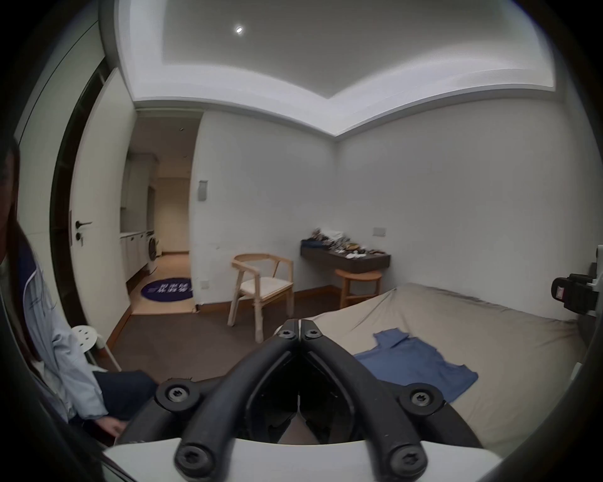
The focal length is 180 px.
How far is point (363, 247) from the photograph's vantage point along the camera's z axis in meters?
2.196

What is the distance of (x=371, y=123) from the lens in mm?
1821

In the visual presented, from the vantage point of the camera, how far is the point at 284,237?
2214 millimetres

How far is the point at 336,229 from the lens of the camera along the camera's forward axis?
103.42 inches

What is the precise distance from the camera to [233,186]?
1.826 metres

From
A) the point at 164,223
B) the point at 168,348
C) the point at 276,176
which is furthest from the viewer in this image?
the point at 164,223

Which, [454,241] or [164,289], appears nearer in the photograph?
[454,241]

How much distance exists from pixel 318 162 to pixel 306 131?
0.487 metres

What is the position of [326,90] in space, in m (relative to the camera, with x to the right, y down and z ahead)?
(0.303, -1.860, 1.669)

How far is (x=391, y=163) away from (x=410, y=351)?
1908 mm

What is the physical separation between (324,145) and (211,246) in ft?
6.930

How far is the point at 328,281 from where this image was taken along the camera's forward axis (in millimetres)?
2645

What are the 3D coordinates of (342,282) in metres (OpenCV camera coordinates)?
(0.592, 0.590, 2.532)

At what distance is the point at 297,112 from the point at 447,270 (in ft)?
8.488

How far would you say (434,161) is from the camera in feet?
4.370

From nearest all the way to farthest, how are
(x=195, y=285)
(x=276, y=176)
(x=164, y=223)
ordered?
(x=195, y=285), (x=276, y=176), (x=164, y=223)

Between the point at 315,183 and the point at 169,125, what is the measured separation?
2.259m

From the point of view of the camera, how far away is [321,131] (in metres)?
2.262

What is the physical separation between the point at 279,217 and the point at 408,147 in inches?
67.89

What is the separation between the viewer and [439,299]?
3.783ft

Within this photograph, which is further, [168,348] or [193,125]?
[193,125]

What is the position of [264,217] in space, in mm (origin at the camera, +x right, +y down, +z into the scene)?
(-438, -282, 2049)

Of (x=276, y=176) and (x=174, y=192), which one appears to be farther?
(x=174, y=192)
